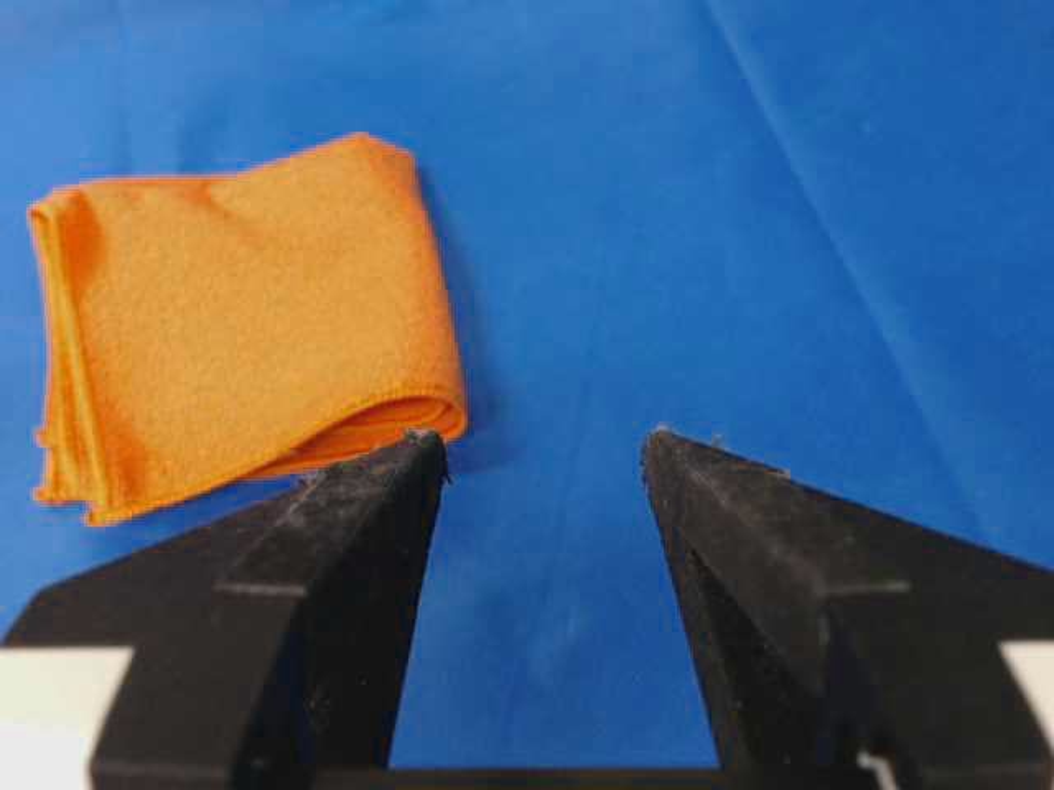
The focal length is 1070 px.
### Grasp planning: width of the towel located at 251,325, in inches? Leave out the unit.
5.7

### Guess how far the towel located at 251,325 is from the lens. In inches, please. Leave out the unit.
15.5

